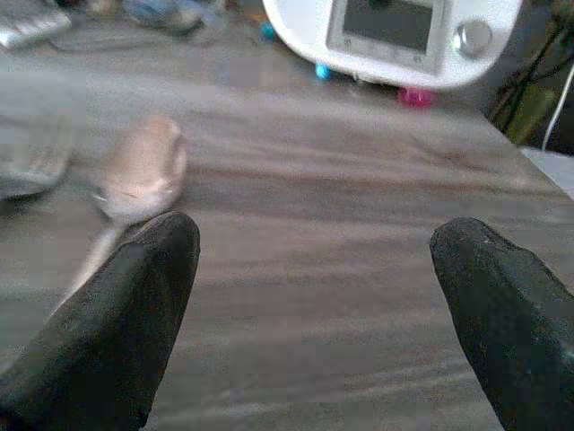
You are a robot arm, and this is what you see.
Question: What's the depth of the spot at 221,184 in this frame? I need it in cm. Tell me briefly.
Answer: It's about 19.1 centimetres away.

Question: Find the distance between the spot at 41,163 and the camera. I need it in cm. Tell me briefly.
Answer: About 17.2 centimetres from the camera.

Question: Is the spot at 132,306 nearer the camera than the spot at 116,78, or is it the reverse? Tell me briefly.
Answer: Going with the spot at 132,306.

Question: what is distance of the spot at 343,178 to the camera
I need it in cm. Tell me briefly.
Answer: Roughly 22.9 centimetres.

